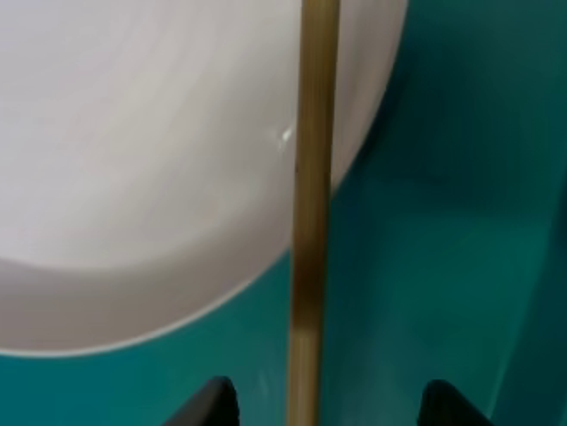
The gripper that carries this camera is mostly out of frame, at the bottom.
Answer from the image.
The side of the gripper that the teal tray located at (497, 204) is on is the right.
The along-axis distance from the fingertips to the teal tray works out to 2.0 inches.
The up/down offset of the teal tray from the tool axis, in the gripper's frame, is 0.6 inches up.
